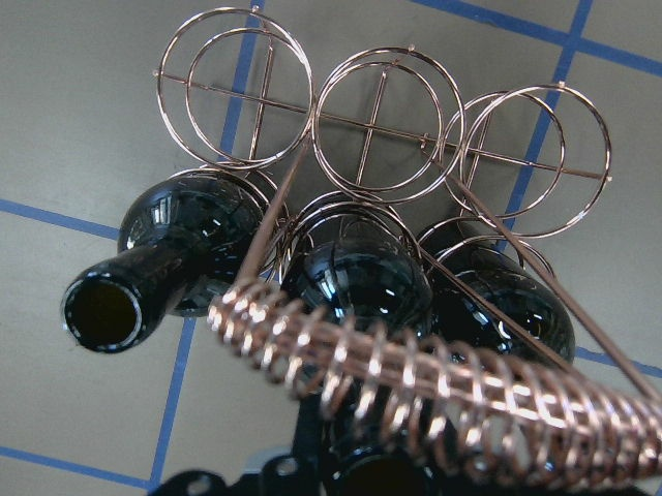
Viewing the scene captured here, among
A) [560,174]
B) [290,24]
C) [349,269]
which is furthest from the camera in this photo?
[560,174]

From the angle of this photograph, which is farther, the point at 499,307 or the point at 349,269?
the point at 499,307

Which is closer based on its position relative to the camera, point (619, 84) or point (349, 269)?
point (349, 269)

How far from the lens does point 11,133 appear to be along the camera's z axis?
0.38 m

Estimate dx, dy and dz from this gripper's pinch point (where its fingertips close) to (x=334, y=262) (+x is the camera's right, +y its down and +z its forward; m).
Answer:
(-0.012, -0.052, 0.040)

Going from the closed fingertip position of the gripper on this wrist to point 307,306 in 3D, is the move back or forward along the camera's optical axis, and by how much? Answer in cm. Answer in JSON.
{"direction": "forward", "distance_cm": 3.6}

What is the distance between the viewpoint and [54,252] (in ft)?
1.33

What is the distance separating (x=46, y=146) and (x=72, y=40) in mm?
85

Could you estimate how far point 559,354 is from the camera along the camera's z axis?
9.21 inches

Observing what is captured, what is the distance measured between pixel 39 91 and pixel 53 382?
0.839ft

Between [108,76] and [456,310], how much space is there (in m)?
0.31

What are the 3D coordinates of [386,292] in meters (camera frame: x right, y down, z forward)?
(0.019, 0.019, 0.188)

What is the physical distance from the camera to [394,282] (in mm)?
192

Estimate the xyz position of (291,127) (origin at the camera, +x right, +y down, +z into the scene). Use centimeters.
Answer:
(-3.7, -9.3, 38.0)

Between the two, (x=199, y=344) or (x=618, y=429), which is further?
(x=199, y=344)

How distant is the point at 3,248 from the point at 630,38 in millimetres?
535

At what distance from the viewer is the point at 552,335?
9.20 inches

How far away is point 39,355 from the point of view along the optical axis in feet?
1.41

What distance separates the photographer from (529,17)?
1.183 ft

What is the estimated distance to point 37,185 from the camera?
0.39 m

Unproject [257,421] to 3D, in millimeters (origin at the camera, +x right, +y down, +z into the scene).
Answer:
(-74, 164, 443)

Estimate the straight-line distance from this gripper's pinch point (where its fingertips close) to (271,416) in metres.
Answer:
0.31

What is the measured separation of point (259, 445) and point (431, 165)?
30.1 cm

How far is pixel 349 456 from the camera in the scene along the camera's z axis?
0.366 feet

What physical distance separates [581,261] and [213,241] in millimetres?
327

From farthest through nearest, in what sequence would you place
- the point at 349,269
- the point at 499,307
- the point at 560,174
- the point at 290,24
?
1. the point at 560,174
2. the point at 290,24
3. the point at 499,307
4. the point at 349,269

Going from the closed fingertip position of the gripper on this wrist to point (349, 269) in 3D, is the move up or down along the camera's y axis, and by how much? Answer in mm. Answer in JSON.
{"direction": "up", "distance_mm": 50}
